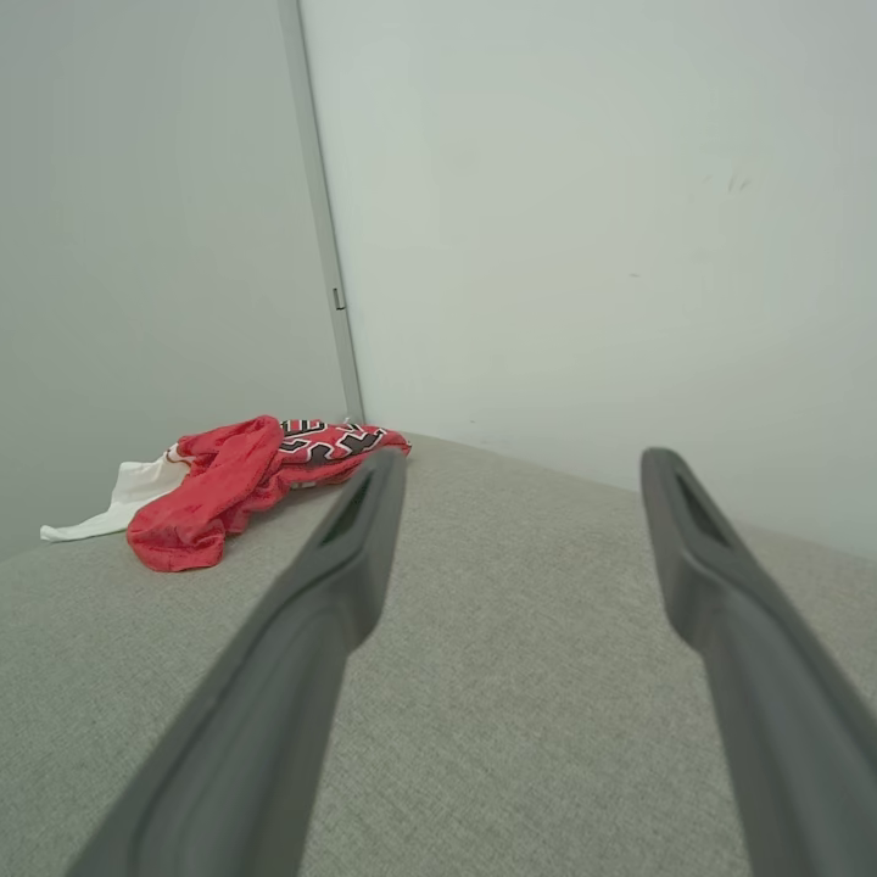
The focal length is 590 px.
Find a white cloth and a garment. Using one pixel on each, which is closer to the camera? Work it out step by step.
White cloth: pixel (146, 479), depth ≈ 55.5 cm
Garment: pixel (255, 458), depth ≈ 48.3 cm
Comparison: 48.3 < 55.5
Answer: garment
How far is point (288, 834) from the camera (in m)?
0.062
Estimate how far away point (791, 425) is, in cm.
58.9
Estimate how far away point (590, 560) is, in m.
0.406
